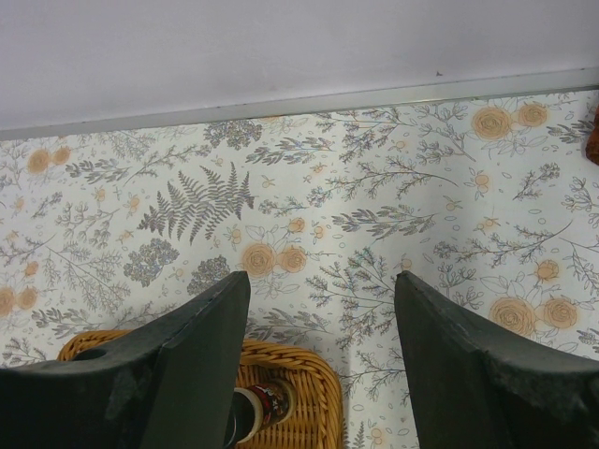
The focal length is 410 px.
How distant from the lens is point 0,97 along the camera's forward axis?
0.579 meters

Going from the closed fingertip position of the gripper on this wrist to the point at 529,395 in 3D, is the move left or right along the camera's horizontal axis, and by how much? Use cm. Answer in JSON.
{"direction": "right", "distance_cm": 2.1}

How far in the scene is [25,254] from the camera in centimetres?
55.8

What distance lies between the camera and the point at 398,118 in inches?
17.83

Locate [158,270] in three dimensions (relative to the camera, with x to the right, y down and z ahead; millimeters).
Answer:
(-166, 55, 487)

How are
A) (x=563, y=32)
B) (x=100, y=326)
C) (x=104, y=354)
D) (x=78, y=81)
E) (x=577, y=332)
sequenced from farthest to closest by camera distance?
(x=78, y=81)
(x=100, y=326)
(x=563, y=32)
(x=577, y=332)
(x=104, y=354)

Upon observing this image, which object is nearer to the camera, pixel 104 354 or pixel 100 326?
pixel 104 354

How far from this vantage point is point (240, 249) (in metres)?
0.463

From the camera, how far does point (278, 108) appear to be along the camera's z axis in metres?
0.509

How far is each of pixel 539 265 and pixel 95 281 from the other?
1.633 ft

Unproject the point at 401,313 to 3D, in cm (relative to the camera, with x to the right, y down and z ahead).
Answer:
(3.4, 3.0, 13.4)

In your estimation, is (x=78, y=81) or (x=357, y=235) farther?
(x=78, y=81)

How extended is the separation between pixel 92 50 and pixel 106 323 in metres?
0.313

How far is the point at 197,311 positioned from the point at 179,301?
15.20 inches

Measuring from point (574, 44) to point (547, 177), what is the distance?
138 millimetres

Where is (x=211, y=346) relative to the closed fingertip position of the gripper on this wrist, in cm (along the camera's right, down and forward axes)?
(-3.0, 1.1, -4.6)

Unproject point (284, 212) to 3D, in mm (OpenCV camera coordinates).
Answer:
(-17, -13, 461)

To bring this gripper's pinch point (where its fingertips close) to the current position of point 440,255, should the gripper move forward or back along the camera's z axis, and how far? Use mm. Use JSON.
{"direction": "forward", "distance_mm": 245}

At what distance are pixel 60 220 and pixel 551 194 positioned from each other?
23.41 inches

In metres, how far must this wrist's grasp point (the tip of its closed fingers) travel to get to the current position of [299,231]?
0.299

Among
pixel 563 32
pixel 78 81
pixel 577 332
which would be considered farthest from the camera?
pixel 78 81

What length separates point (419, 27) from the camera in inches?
15.39

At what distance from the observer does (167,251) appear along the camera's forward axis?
0.492 m

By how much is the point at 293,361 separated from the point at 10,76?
1.651 ft

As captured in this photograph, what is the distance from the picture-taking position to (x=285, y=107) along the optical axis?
50.6cm

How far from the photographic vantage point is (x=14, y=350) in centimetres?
51.6
